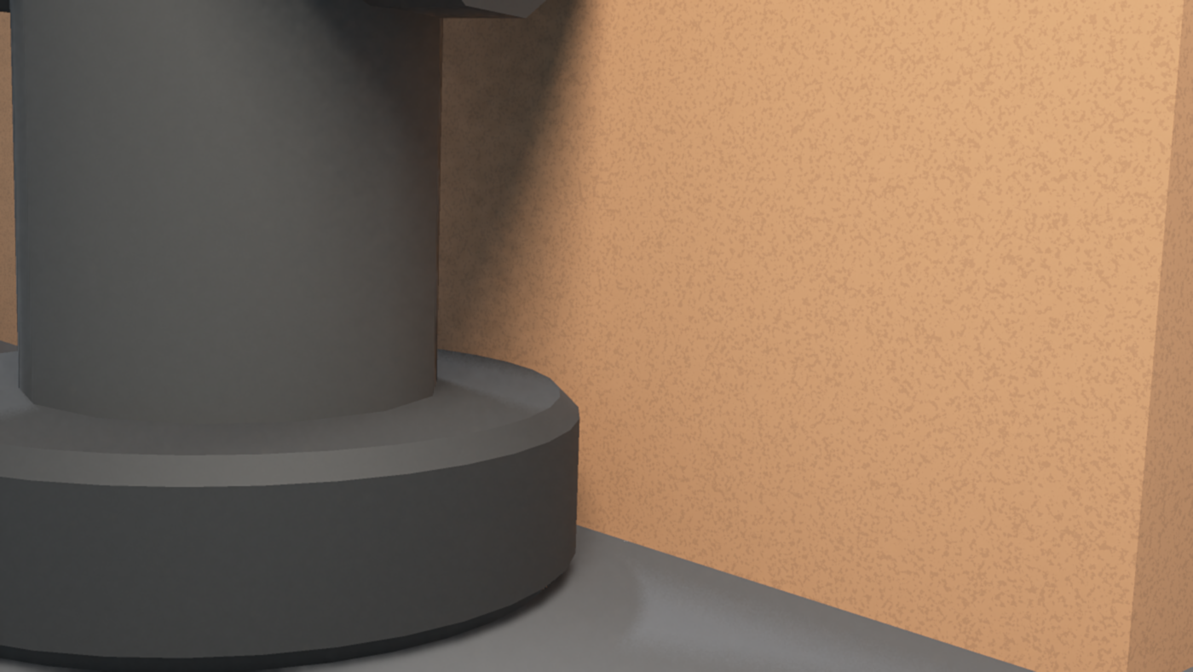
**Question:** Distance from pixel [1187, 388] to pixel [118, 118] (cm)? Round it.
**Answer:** 18 centimeters

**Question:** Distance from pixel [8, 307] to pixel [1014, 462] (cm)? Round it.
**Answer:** 42 centimeters

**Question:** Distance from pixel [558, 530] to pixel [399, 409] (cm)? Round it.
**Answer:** 4 centimeters

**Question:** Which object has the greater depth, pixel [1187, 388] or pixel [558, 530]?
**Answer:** pixel [558, 530]

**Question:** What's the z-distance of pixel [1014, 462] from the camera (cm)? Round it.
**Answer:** 25 centimeters

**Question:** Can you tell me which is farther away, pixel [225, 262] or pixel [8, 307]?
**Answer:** pixel [8, 307]

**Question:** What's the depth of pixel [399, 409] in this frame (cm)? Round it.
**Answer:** 27 centimeters

